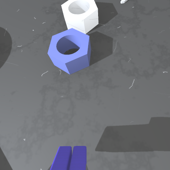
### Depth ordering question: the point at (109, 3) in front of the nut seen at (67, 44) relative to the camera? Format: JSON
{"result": false}

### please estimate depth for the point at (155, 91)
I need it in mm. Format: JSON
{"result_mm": 124}

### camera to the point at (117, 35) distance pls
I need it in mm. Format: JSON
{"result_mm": 158}

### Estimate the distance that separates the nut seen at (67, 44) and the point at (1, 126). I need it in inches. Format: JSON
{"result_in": 4.1}

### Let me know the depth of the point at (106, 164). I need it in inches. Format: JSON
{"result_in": 4.1}

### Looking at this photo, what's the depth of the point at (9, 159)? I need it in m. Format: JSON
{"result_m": 0.115}

